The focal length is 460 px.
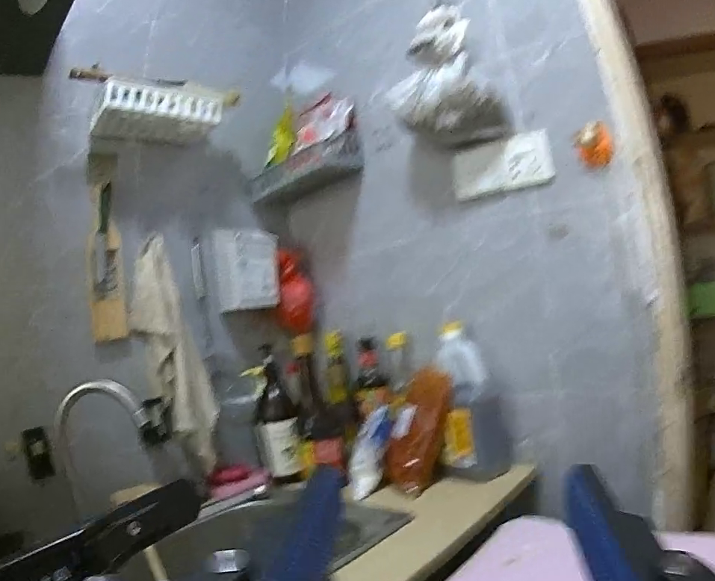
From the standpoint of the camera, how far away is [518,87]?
694 millimetres

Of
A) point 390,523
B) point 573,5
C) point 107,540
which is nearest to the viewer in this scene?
point 107,540

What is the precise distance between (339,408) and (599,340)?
45.9 centimetres

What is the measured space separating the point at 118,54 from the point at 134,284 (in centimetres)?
49.7

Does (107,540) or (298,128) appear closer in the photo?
(107,540)

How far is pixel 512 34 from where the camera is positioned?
698mm

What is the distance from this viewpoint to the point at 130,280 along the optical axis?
78.1 cm

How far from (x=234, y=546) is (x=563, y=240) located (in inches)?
29.44

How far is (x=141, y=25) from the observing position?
824 millimetres

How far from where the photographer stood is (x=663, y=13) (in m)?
1.418

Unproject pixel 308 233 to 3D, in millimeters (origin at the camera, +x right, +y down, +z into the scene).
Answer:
(-114, -131, 1046)

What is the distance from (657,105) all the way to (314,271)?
5.350 ft

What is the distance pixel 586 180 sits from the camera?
62.7cm

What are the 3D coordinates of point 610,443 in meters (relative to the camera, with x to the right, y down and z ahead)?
(0.385, 0.231, 0.601)

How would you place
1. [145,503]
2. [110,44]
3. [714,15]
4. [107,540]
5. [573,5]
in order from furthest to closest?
[714,15] → [110,44] → [573,5] → [145,503] → [107,540]

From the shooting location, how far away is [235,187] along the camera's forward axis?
0.987 metres

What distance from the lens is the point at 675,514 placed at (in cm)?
53.0

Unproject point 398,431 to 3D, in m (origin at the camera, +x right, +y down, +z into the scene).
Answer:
(0.062, 0.222, 0.704)

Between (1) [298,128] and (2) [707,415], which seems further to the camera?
(2) [707,415]

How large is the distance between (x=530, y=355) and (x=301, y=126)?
0.662 metres

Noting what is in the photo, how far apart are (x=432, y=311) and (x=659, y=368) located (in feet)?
1.331

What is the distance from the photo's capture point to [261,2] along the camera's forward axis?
1087 millimetres

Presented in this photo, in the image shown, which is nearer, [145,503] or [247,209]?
[145,503]
